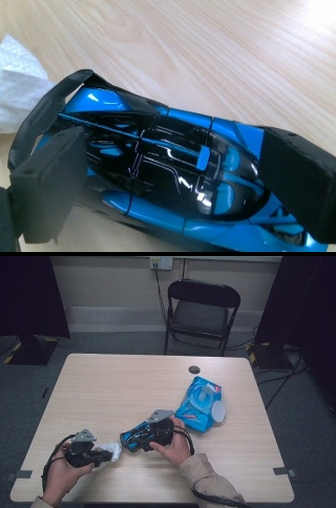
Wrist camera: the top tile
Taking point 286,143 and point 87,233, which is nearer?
point 286,143

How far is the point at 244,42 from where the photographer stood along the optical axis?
7.68 inches

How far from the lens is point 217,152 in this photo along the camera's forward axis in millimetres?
106

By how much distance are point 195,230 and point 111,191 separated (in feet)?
0.130

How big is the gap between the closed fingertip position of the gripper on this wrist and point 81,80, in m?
0.060

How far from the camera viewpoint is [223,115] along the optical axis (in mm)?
152

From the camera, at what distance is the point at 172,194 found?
98mm

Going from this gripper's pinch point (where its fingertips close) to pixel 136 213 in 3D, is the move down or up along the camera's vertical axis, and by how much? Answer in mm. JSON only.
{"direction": "down", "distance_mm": 31}

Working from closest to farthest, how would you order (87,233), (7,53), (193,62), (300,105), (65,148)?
(65,148) → (87,233) → (7,53) → (300,105) → (193,62)

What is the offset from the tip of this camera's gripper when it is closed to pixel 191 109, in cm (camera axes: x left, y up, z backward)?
(-1.4, 1.7, -4.1)

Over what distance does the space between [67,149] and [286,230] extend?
0.299 feet

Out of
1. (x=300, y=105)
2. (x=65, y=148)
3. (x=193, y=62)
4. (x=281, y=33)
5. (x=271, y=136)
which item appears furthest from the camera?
(x=281, y=33)

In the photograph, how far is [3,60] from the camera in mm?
121

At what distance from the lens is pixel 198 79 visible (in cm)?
17.0

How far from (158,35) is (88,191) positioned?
6.09 inches

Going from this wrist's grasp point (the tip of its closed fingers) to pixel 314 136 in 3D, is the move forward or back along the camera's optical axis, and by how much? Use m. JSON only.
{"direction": "forward", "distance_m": 0.031}

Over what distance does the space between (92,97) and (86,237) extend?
0.070 metres

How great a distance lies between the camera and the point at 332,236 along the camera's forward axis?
2.72 inches

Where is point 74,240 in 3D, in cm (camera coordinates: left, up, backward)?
(4.5, -5.6, -10.7)

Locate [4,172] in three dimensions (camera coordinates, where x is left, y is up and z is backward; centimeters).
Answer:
(9.5, -2.7, -12.6)

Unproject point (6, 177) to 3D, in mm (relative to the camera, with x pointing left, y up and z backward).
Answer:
(92, -30, -124)

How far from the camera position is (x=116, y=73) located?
17.3 centimetres

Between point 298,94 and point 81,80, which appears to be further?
point 298,94

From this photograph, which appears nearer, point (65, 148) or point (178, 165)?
point (65, 148)

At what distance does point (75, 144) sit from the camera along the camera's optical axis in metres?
0.072

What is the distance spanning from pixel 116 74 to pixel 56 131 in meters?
0.088

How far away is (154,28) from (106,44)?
0.047 m
